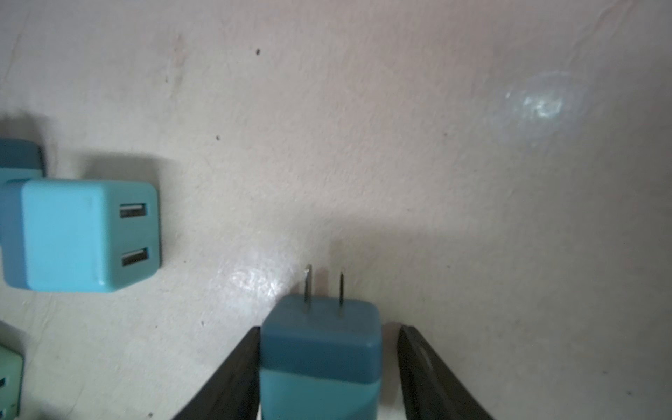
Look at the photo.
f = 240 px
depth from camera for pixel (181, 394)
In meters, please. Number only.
0.114
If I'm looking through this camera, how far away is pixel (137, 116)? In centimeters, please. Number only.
10.6
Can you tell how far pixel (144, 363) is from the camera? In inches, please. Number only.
4.5
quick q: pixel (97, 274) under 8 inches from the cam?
Yes
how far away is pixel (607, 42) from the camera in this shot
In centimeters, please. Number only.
8.2
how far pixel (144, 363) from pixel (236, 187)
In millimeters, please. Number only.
95
